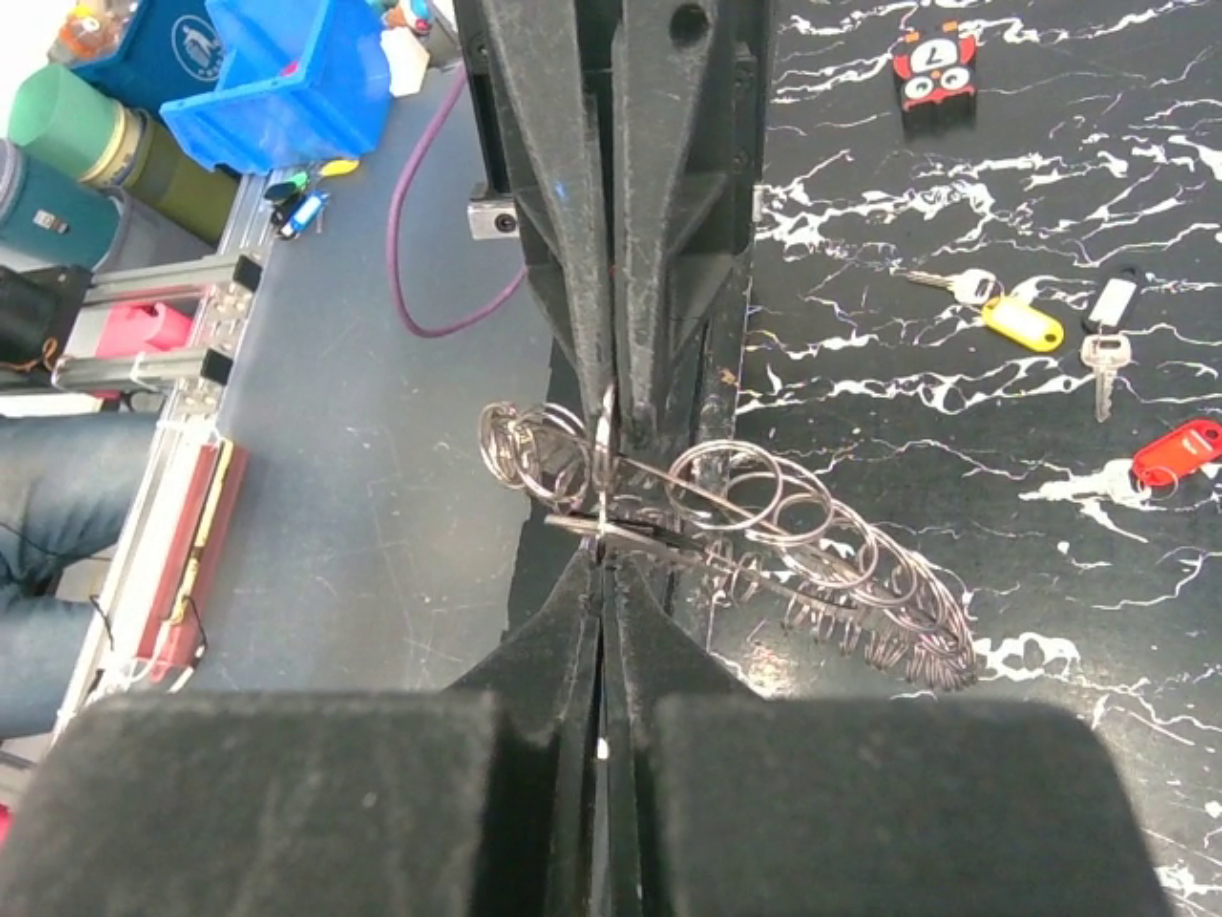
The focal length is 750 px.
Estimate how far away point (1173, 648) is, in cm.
37.6
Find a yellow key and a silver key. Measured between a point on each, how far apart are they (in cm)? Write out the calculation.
Yellow key: at (1012, 316), depth: about 45.7 cm
Silver key: at (1104, 352), depth: about 43.2 cm
Offset across the image: about 4.8 cm
Depth offset = 45.7 - 43.2 = 2.5 cm
Total distance = sqrt(offset across the image^2 + depth offset^2) = sqrt(4.8^2 + 2.5^2) = 5.4 cm
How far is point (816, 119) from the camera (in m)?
0.566
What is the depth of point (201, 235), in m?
2.130
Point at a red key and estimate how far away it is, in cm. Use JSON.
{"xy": [1173, 457], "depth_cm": 39.9}
